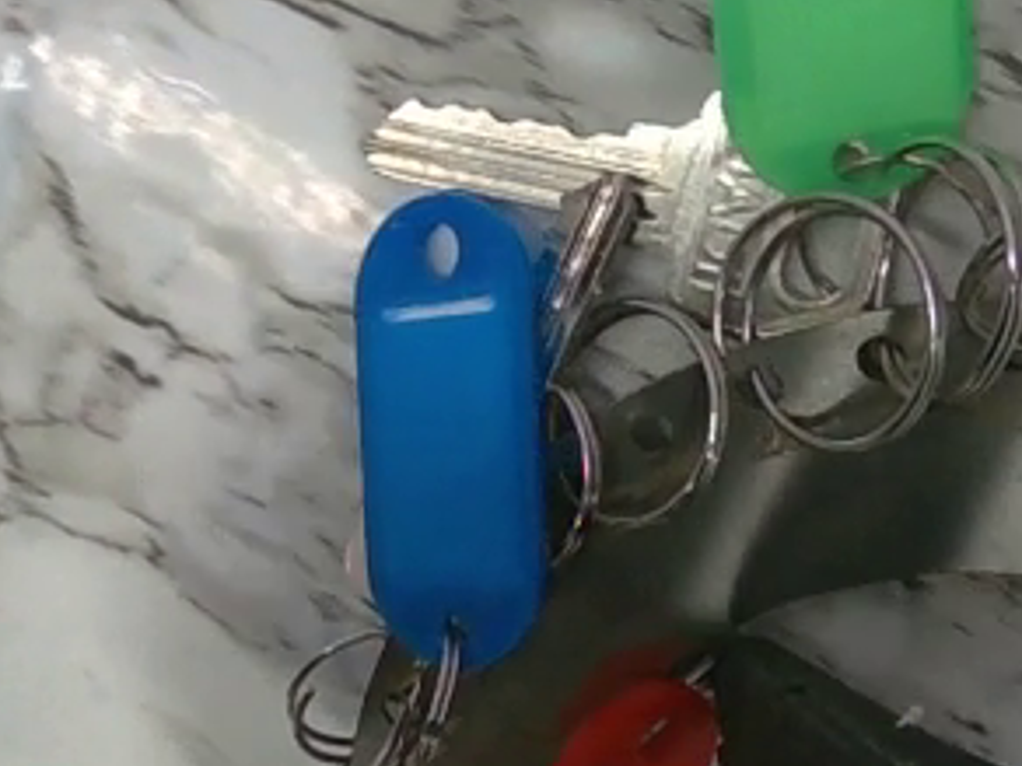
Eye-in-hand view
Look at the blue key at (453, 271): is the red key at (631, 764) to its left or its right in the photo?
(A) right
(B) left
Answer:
(A)
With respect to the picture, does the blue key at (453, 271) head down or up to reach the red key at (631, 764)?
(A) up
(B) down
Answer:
(B)
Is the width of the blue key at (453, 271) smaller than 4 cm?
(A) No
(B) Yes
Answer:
(B)
